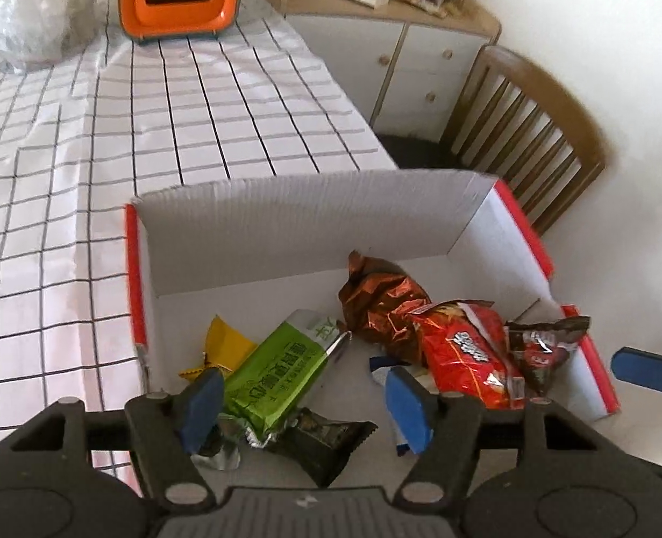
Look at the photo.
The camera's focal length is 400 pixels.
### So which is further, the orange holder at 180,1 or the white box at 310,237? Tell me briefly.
The orange holder, by depth.

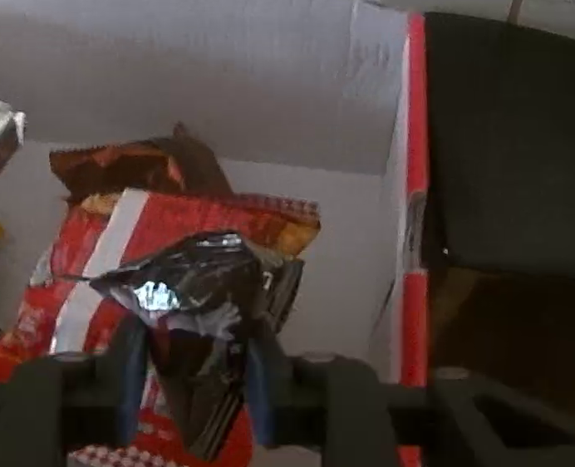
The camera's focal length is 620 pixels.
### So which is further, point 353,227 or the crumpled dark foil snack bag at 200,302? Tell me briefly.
Point 353,227, by depth.

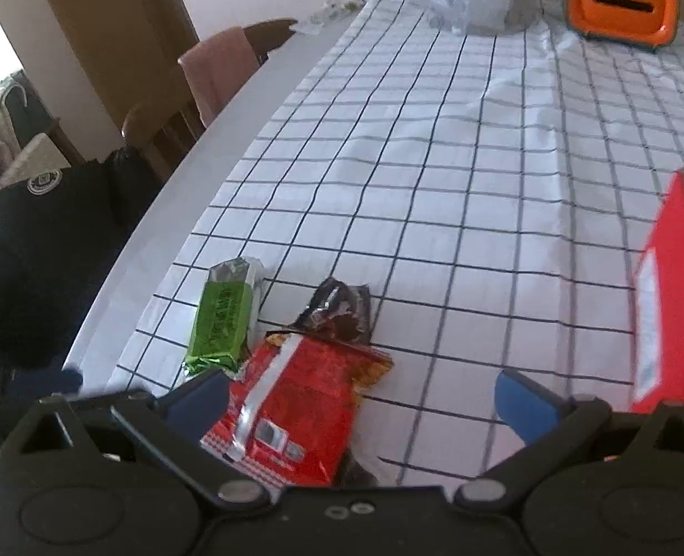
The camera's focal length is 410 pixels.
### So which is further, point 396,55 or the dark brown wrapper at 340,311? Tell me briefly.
Point 396,55, by depth.

